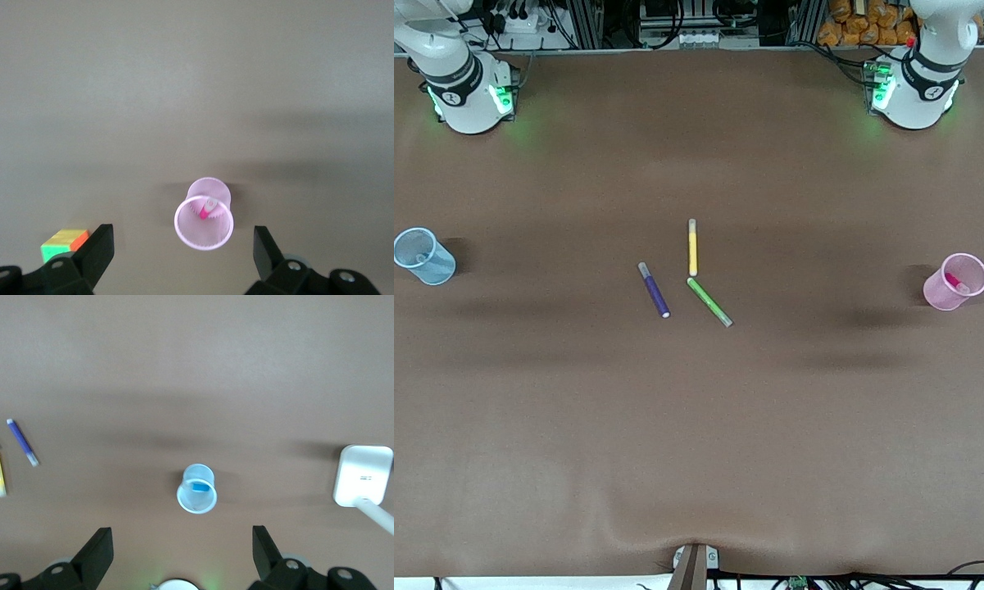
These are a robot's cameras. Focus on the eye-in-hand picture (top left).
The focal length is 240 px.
Q: How far from the tips of my gripper is the pink marker at x=205, y=210?
1. 137.7 centimeters
2. 13.4 centimeters
3. 63.3 centimeters
4. 29.1 centimeters
A: 4. 29.1 centimeters
